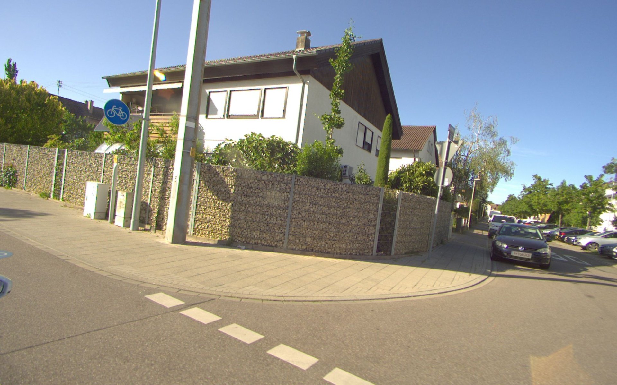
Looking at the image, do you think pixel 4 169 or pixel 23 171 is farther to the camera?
pixel 4 169

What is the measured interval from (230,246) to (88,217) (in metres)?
4.82

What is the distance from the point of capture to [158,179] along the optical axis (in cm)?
864

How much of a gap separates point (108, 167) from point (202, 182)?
13.1 ft

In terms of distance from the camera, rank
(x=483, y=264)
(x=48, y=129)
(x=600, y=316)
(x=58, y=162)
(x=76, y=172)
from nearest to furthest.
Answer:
(x=600, y=316), (x=483, y=264), (x=76, y=172), (x=58, y=162), (x=48, y=129)

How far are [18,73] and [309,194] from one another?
28340mm

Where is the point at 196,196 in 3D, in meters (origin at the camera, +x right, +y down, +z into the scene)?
(-2.92, -0.11, 8.14)

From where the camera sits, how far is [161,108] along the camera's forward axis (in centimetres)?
2057

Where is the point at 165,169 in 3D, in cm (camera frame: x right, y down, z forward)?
(-390, -81, 852)

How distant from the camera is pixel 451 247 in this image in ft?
44.0

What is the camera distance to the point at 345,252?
818cm

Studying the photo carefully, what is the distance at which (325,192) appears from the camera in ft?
25.8

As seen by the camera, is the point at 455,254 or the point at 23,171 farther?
the point at 23,171

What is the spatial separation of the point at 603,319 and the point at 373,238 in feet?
15.4

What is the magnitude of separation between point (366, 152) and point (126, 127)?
12985 millimetres

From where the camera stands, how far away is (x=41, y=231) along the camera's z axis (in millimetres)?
7415

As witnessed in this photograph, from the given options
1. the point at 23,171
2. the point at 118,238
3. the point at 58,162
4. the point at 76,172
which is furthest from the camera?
the point at 23,171

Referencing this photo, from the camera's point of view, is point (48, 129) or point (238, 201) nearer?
point (238, 201)

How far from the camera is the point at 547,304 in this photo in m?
6.39

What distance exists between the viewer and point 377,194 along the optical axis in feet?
27.6

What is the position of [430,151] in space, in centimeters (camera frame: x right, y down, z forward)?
(1310, -523, 3461)

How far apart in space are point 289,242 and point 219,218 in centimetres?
188

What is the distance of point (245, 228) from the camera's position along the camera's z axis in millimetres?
7827
